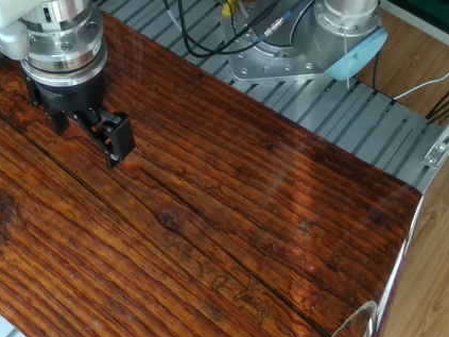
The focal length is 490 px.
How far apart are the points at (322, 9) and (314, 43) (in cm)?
6.6
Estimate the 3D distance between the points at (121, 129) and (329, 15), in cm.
47.5
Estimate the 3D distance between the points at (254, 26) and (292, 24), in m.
0.115
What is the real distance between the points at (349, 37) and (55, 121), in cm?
51.8
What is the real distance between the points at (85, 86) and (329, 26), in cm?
50.7
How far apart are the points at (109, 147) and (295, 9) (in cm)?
51.5
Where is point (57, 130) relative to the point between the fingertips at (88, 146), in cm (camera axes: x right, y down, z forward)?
-4.1, -2.1, 0.0
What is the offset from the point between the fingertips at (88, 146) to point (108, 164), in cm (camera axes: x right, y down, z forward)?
3.1, 2.5, -3.0
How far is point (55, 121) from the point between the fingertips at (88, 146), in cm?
5.2
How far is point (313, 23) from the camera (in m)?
0.870
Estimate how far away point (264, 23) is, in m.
0.964
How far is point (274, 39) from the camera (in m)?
0.979
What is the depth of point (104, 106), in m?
0.552
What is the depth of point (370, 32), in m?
0.830
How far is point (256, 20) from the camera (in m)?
0.987
